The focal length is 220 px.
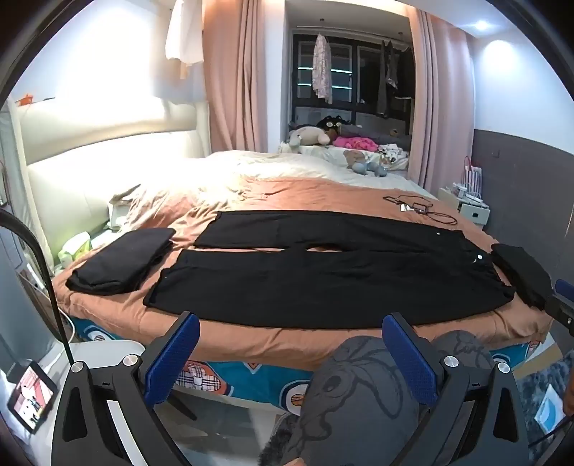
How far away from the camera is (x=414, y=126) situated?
1458mm

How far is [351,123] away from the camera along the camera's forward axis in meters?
2.25

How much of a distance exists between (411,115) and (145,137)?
282.9cm

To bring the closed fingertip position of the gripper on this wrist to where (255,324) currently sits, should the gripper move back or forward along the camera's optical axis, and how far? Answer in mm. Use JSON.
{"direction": "forward", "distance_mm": 222}

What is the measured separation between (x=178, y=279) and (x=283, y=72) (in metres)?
1.88

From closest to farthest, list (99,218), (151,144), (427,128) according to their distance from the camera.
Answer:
1. (99,218)
2. (151,144)
3. (427,128)

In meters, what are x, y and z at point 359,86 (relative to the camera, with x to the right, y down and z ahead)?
(0.874, -1.983, 2.052)

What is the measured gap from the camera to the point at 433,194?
1650 mm

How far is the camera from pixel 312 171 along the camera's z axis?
4.072 feet

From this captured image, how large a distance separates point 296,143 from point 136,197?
4.648ft

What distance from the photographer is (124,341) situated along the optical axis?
1.025 ft

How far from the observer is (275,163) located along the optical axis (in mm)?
1366

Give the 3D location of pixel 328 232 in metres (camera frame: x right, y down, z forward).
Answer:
(0.122, -0.049, 0.656)

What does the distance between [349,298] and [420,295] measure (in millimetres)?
164

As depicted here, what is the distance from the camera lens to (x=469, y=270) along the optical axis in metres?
0.47

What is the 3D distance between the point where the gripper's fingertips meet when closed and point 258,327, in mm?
245

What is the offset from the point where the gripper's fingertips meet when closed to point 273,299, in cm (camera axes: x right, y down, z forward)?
(-2.7, 6.0, 28.0)

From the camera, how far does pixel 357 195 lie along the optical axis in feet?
3.38

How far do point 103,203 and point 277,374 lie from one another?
0.94m

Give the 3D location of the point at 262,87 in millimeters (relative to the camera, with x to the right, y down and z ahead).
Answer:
(-213, -1340, 1472)

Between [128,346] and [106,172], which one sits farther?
[106,172]

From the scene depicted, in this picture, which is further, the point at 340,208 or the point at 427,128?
the point at 427,128

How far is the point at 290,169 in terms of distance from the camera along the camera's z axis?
125.7 cm

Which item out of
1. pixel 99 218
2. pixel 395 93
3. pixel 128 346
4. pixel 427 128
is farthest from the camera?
pixel 395 93

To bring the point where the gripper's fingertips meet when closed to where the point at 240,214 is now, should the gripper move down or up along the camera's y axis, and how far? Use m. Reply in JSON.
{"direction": "up", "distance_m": 0.160}

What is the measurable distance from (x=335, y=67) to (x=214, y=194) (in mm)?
2409
